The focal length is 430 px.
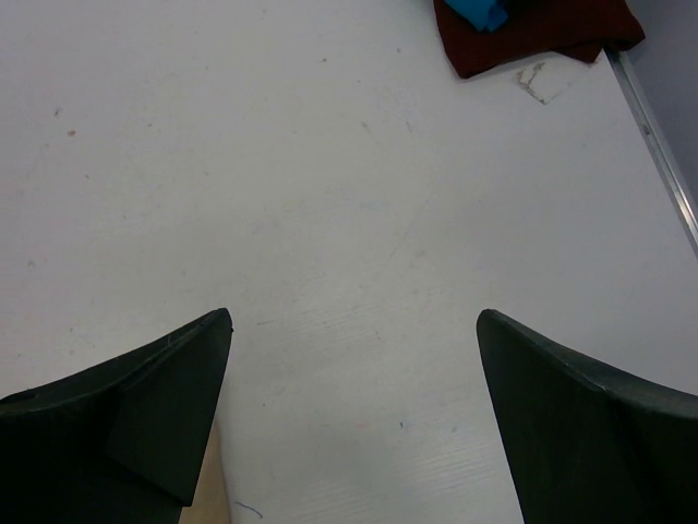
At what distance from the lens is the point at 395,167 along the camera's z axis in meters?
0.399

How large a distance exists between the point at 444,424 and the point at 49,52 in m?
0.502

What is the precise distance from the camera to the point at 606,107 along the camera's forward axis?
0.423 meters

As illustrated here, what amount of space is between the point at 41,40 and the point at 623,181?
22.74 inches

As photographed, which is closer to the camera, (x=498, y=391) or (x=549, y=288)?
(x=498, y=391)

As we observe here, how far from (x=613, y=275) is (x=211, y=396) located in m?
0.378

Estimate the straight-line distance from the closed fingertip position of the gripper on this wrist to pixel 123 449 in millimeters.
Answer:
82

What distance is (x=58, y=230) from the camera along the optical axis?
0.372 meters

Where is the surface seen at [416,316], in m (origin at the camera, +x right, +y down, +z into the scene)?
(0.050, 0.040, 0.369)

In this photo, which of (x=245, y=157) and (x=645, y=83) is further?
(x=645, y=83)

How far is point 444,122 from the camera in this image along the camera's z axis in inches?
16.19

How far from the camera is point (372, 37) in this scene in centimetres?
42.9

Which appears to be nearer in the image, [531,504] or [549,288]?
[531,504]

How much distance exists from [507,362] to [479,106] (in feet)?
1.171

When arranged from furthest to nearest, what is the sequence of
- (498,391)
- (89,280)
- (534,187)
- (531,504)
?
(534,187) → (89,280) → (498,391) → (531,504)

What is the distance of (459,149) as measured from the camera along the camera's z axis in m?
0.406

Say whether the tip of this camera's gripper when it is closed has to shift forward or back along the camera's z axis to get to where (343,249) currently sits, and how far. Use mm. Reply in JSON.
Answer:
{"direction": "forward", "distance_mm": 230}

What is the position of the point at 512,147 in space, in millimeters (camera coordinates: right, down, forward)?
(147, -115, 408)

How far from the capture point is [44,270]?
36.4 cm

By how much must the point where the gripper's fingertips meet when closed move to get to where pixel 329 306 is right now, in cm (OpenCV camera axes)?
(-2.2, 1.4, 21.9)

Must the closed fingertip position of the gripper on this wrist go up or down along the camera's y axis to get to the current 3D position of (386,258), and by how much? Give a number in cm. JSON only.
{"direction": "up", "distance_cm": 2.7}

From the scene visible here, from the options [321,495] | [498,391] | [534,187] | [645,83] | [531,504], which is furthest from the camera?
[645,83]

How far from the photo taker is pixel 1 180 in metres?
0.380

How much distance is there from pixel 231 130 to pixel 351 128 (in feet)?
0.369

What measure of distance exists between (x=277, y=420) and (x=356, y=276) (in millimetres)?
135

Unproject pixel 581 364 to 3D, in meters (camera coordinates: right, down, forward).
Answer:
(0.050, 0.021, 0.094)

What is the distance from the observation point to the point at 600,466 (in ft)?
0.247
